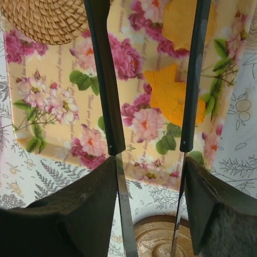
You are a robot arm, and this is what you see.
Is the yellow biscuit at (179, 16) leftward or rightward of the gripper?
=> right
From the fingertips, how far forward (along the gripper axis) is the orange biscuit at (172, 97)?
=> ~65 millimetres
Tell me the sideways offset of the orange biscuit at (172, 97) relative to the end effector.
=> right 17 millimetres
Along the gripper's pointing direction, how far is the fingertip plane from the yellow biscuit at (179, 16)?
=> ~97 millimetres
